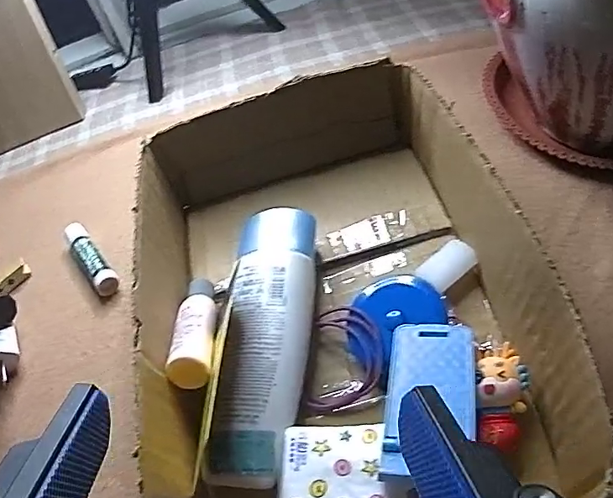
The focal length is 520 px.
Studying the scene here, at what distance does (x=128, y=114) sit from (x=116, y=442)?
31.3 cm

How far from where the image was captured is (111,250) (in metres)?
0.34

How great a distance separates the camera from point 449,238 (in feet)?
0.94

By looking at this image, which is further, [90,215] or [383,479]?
[90,215]

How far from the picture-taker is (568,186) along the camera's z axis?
292 millimetres

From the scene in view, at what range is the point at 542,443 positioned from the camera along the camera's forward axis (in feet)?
0.66

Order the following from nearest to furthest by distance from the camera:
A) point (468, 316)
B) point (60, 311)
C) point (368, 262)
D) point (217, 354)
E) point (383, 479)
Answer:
point (383, 479) → point (217, 354) → point (468, 316) → point (368, 262) → point (60, 311)

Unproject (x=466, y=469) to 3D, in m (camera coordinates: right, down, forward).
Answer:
(0.029, 0.039, 0.084)

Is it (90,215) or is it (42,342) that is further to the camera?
(90,215)

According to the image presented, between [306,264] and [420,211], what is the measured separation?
0.08m

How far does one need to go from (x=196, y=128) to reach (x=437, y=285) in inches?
6.68

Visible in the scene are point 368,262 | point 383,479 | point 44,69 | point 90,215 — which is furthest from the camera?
point 44,69

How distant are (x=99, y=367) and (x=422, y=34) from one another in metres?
0.38

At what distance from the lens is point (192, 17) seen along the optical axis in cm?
54.1

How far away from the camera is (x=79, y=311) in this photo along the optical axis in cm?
31.5

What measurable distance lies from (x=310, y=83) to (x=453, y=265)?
0.14 metres

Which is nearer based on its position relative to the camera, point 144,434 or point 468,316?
point 144,434

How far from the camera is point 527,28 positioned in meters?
0.24

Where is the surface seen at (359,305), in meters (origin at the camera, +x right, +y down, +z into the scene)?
(0.026, 0.028, 0.254)

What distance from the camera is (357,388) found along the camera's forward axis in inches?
9.51

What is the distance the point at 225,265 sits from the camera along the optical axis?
0.30 m

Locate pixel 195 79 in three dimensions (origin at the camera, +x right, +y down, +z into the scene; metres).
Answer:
(-0.103, -0.161, 0.464)
